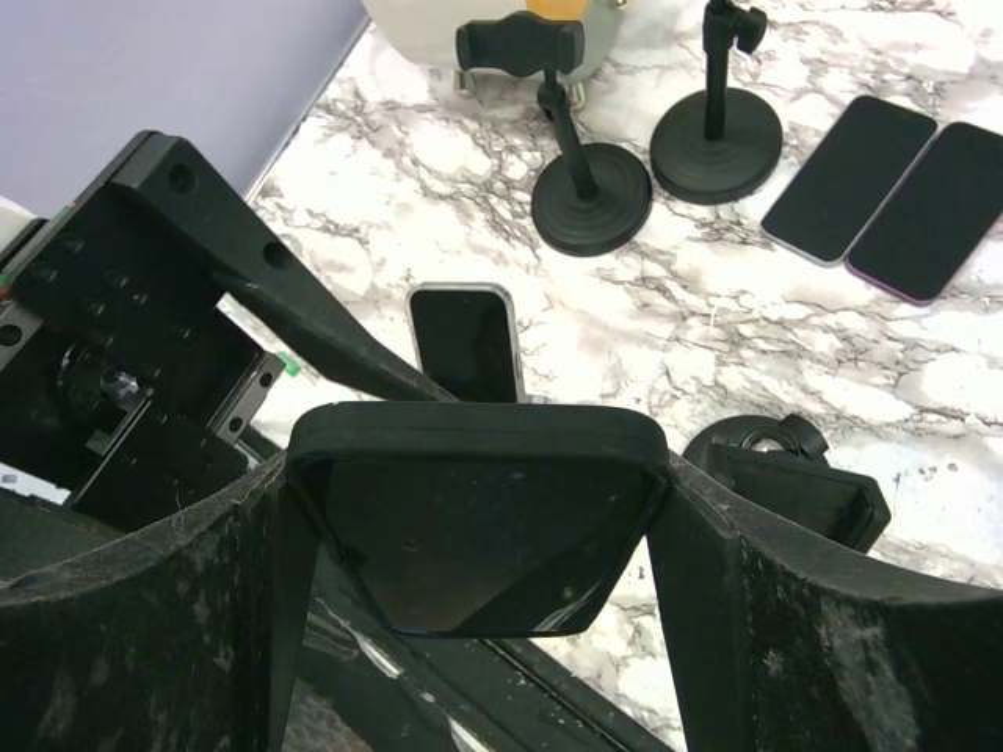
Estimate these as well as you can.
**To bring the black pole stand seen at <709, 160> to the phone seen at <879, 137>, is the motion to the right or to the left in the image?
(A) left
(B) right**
B

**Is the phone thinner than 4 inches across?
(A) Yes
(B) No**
A

